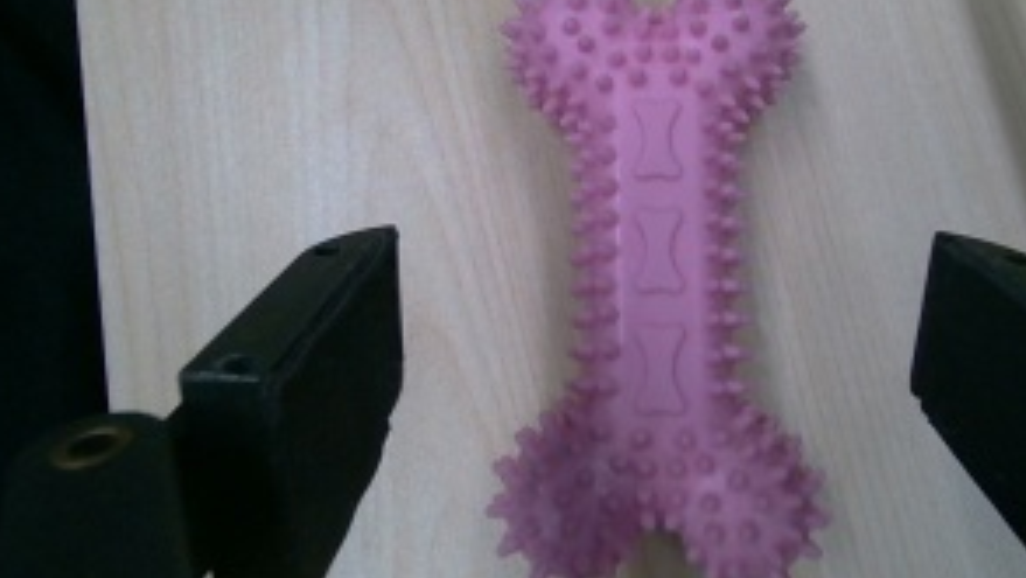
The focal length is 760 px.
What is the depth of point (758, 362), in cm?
15.9
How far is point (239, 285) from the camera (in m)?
0.17
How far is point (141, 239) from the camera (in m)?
0.17
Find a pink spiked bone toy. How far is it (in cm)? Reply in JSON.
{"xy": [653, 453], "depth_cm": 13.0}
